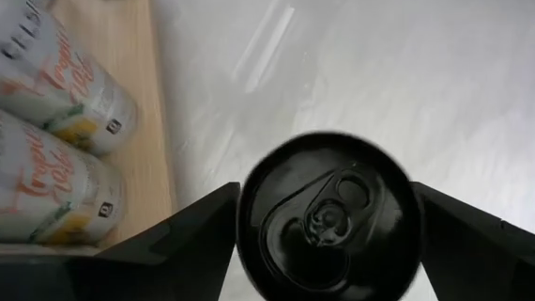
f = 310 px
<question>How far apart are the fingertips and the can at (x=52, y=87)?
1) 13cm
2) 21cm</question>
<answer>1) 13cm</answer>
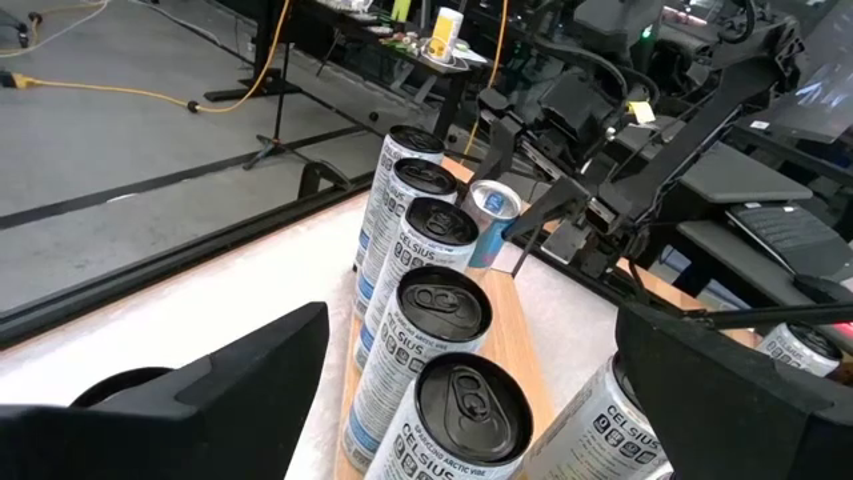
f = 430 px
<question>How far apart are the fingertips and the blue-and-silver can?
1) 30cm
2) 18cm</question>
<answer>1) 30cm</answer>
